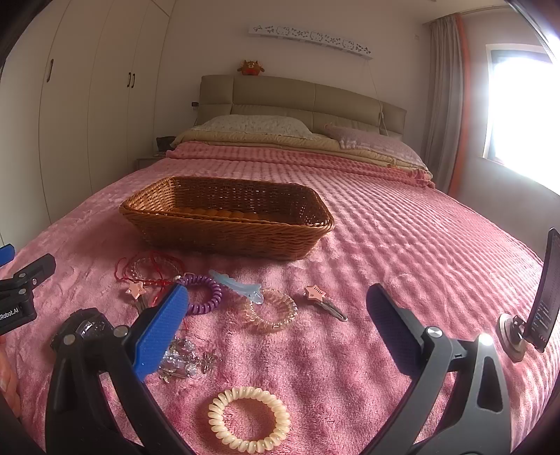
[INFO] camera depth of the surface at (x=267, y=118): 1.23 m
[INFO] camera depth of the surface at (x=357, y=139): 1.22 m
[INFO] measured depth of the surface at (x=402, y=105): 1.68 m
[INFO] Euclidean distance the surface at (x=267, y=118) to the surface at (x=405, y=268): 1.23 m
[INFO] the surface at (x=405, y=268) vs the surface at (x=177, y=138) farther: The surface at (x=177, y=138)
